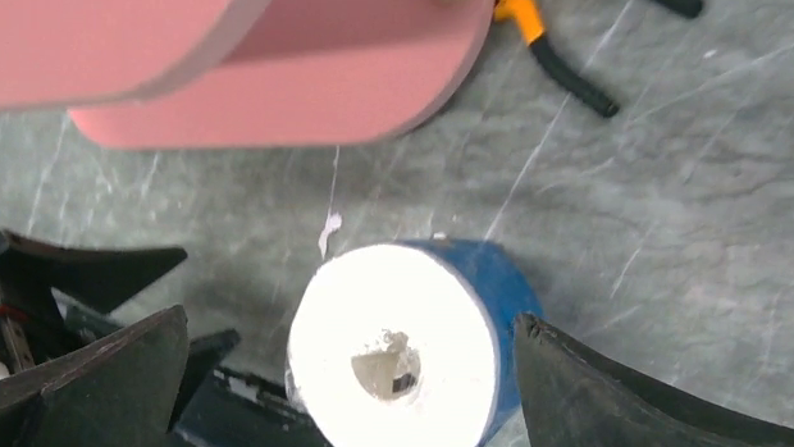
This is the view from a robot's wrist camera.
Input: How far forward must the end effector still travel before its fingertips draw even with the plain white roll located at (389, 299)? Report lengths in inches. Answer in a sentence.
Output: The along-axis distance from the fingertips to the plain white roll located at (389, 299) works out to 2.6 in.
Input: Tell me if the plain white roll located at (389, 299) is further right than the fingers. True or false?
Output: True.
